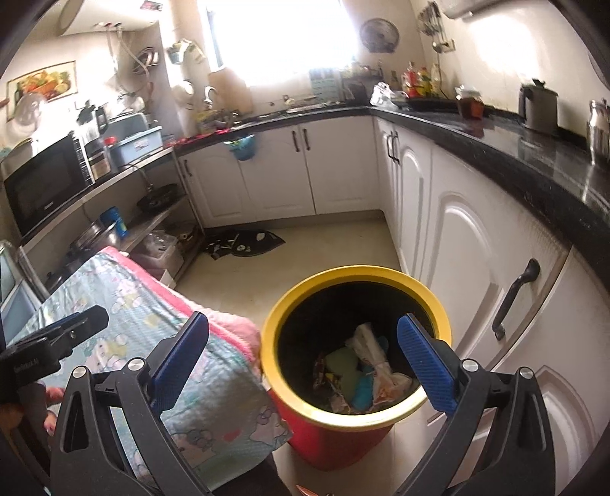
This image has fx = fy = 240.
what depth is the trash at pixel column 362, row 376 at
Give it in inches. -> 16.6 inches
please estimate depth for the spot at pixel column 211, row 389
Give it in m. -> 0.213 meters
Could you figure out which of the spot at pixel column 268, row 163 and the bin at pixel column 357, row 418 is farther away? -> The spot at pixel column 268, row 163
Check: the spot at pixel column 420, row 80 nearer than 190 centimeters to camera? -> Yes
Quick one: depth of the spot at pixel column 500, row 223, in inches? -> 8.4 inches
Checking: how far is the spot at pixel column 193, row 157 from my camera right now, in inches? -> 52.0 inches
